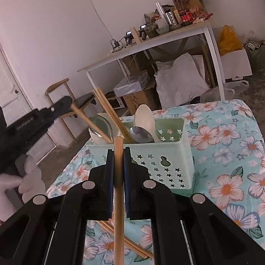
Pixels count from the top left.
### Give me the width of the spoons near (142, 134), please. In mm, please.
About 32 millimetres.

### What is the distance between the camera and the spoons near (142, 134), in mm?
About 226 millimetres.

